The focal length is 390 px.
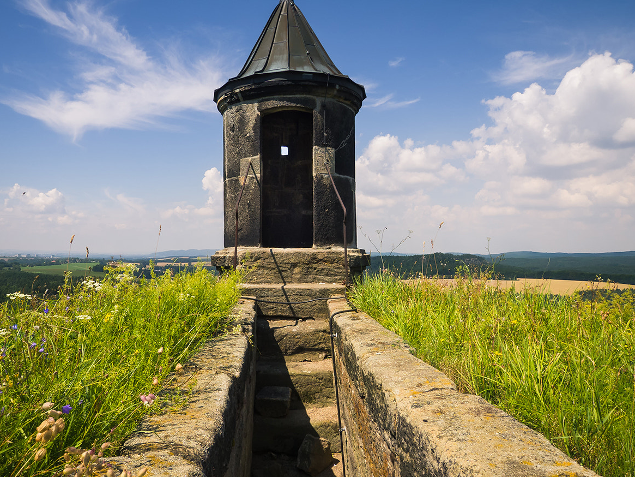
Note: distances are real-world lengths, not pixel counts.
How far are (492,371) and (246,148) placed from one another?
428 cm

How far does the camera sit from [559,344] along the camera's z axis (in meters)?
2.26

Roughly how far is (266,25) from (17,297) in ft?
18.3

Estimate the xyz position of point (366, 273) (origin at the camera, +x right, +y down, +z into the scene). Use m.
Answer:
(0.58, 0.43, 4.83)

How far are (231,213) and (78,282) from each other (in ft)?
9.44

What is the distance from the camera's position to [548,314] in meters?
2.83

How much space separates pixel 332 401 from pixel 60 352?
3.06 meters

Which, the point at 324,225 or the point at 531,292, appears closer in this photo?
the point at 531,292

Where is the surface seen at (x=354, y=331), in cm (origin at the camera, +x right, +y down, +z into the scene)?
(29, 76, 322)

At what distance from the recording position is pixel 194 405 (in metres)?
1.75

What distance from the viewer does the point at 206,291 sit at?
3.55 metres

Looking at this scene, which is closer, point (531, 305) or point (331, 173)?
point (531, 305)

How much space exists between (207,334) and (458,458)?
2.08 metres

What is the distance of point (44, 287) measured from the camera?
9.44 ft

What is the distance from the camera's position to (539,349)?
6.81ft

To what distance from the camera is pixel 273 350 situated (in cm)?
446

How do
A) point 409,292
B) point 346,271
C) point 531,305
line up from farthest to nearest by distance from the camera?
1. point 346,271
2. point 409,292
3. point 531,305

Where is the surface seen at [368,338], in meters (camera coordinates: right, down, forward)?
(0.37, 0.74, 2.93)

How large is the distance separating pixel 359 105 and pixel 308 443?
444 centimetres

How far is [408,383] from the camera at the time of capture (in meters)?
1.97

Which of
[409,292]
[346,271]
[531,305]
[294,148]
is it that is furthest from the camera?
[294,148]

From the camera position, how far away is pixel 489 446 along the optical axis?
1.33 m
